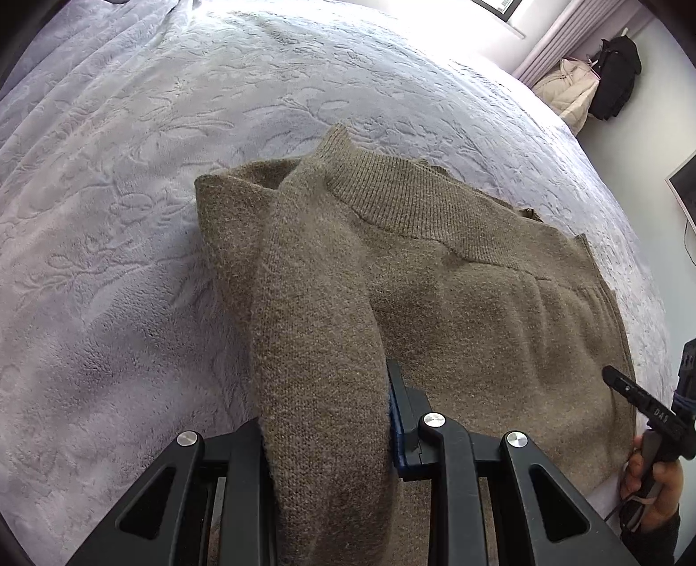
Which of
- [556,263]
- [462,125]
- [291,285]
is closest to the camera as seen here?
[291,285]

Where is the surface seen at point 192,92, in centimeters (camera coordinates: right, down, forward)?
(-14.9, -18.6, 18.7)

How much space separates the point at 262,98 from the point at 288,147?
8.3 cm

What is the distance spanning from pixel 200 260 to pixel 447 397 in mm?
142

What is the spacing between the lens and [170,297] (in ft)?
0.367

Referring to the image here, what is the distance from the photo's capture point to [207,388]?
0.101 meters

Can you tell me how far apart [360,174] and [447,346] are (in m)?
0.117

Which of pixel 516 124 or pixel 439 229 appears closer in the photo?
pixel 439 229

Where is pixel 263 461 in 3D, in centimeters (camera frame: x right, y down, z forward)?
(-2.3, 4.8, 6.1)

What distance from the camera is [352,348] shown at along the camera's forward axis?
0.293 ft

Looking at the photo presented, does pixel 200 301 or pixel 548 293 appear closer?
pixel 200 301

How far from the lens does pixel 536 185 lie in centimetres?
28.7

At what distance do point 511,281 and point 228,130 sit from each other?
9.17 inches

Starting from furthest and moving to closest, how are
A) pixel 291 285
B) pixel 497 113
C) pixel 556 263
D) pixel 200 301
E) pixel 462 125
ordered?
pixel 497 113, pixel 462 125, pixel 556 263, pixel 200 301, pixel 291 285

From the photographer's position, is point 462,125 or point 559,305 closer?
point 559,305

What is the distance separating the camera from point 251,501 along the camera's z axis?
4.5cm

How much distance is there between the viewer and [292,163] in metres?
0.160

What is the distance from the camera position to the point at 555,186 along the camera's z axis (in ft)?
1.023

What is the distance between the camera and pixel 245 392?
0.106 m

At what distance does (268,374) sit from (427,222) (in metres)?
0.132

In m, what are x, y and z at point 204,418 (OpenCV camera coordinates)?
(-0.061, 0.056, 0.094)

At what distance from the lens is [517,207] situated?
0.785 ft

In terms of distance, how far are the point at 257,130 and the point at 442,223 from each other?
151 millimetres
